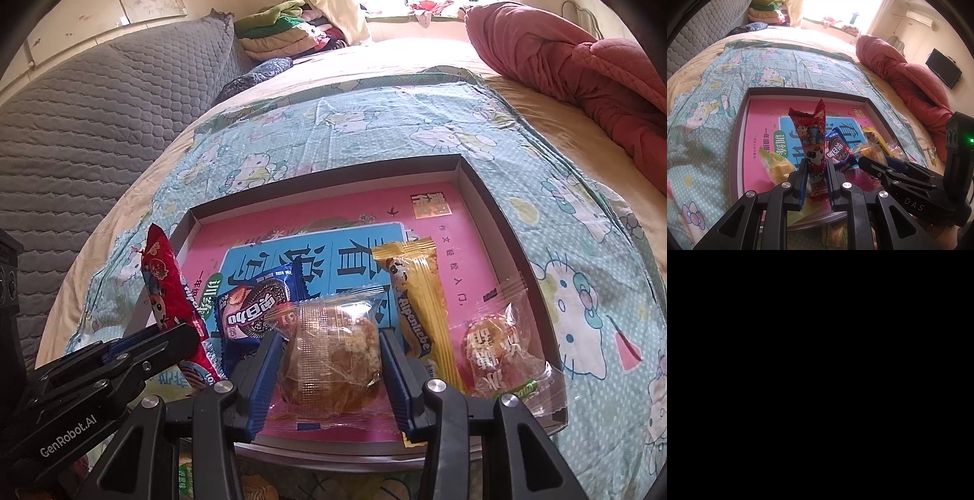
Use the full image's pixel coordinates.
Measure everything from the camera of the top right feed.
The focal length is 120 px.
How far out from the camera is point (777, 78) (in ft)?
0.92

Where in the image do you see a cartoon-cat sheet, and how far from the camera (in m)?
(774, 63), 0.322 m

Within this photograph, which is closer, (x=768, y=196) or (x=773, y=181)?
(x=768, y=196)

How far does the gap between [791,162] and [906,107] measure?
699 millimetres

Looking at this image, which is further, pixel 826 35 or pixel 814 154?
pixel 826 35

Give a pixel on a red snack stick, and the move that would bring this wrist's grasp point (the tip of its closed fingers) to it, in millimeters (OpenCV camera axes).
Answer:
[812, 135], offset (-4, -32, -27)

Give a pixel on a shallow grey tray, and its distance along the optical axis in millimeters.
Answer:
[740,123], 151 millimeters

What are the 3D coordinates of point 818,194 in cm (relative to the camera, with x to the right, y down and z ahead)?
(0.1, 6.9, 11.9)

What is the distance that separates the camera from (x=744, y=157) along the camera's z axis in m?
0.14

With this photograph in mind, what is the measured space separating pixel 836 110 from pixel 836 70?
0.891 ft

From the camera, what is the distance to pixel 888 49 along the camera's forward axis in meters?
0.52

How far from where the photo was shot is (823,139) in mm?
108

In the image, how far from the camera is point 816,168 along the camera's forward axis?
10.9cm

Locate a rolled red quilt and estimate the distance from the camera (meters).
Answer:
[907, 77], 0.505 meters

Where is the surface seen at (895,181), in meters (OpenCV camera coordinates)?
(0.076, 0.048, 0.091)

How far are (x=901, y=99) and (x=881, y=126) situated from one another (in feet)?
1.62

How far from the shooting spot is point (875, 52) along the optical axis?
55.3 cm

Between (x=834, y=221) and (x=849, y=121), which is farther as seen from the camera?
(x=849, y=121)

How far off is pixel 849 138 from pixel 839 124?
0.04 metres

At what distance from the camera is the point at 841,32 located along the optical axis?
6.686 feet

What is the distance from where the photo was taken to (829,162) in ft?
0.36
